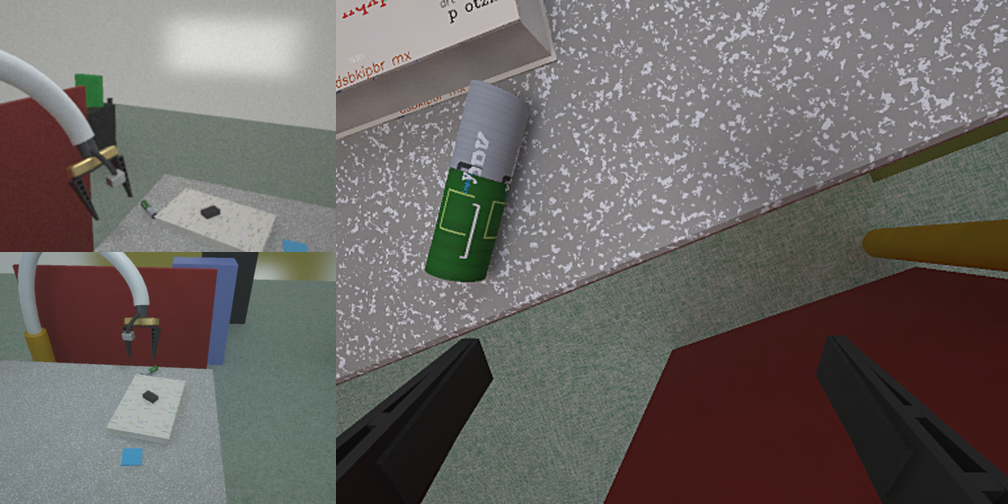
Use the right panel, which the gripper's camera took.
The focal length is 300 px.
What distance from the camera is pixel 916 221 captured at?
3.045 ft

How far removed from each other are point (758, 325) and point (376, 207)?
958 mm

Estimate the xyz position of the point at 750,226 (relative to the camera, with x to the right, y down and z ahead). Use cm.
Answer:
(26.0, -8.5, 100.8)

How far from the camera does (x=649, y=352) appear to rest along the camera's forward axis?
3.545 feet

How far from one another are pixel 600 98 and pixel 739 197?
2.37 inches

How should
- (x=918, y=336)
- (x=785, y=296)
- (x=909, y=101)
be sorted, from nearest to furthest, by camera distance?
(x=909, y=101) → (x=918, y=336) → (x=785, y=296)

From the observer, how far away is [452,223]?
0.098m

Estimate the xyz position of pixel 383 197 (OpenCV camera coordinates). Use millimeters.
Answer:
(-118, -22, 124)

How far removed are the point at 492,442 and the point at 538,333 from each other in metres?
0.495

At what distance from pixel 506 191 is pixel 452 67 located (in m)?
0.045

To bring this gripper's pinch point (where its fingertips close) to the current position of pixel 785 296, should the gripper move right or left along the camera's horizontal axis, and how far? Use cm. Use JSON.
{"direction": "right", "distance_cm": 37.9}

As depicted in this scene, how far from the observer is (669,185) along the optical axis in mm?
104

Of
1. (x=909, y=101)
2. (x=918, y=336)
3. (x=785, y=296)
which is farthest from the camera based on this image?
(x=785, y=296)

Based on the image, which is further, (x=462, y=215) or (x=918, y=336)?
(x=918, y=336)

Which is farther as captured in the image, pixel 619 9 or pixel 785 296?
pixel 785 296

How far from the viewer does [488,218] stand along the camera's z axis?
0.339 ft

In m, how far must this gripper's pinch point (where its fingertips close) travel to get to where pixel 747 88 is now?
0.090

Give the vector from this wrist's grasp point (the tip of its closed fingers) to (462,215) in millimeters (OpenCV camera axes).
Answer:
(-63, -43, 9)

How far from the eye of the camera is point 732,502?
361mm

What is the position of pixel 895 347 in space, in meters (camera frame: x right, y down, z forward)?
(0.402, 0.173, 0.543)

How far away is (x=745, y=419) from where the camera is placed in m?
0.509

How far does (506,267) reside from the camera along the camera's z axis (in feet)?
0.380

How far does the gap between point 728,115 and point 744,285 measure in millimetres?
959

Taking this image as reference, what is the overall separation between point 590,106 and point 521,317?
1220 millimetres

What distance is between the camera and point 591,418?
1127 millimetres

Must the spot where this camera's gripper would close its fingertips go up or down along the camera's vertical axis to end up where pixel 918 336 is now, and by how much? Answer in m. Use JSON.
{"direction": "down", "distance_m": 0.123}
